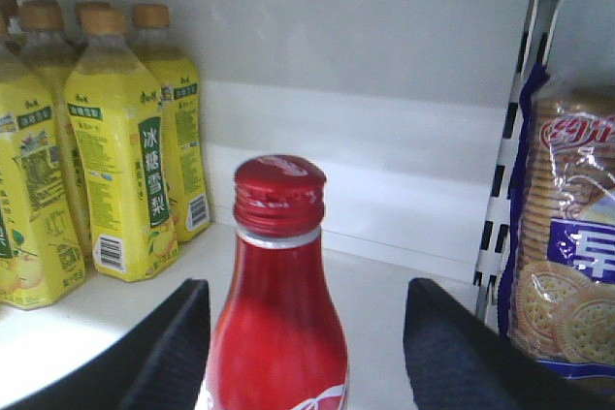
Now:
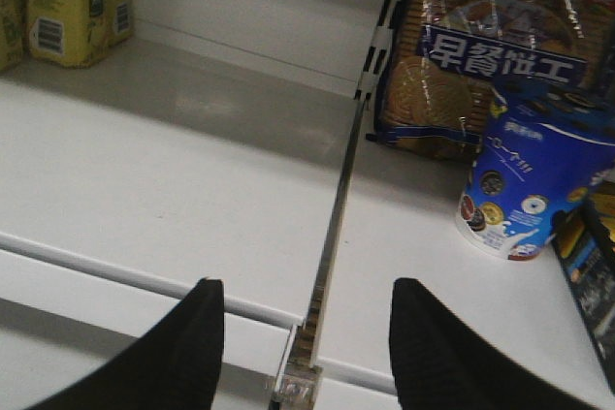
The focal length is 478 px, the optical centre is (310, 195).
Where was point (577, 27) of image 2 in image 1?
out of view
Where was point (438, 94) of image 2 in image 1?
[594, 316]
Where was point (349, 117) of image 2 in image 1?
hidden
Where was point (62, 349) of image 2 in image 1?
out of view
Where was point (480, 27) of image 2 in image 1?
out of view
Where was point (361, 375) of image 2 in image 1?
out of view
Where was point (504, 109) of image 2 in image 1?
out of view
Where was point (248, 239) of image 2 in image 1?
out of view
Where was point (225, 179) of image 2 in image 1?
out of view
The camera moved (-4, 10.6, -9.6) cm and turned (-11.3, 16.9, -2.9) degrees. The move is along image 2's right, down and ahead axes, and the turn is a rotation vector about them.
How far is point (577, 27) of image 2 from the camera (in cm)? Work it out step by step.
Match in image 1: out of view, so can't triangulate
Depth by eye: about 40.3 cm
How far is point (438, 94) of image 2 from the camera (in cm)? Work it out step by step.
Match in image 1: (594, 316)
Lens distortion: small
Corrected for the turn = (594, 316) rotated by (11.3, -16.9, 2.9) degrees = (419, 220)
Shift in y = 220 - 94 = 126 px
Pixels from centre = 220 - 195 = 25 px
Depth = (focal length * move down - pixels from centre * move ahead) / shift = (478 * 10.6 - 25 * (-9.6)) / 126 = (5066.8 - (-240)) / 126 = 5306.8 / 126 = 42.1 cm
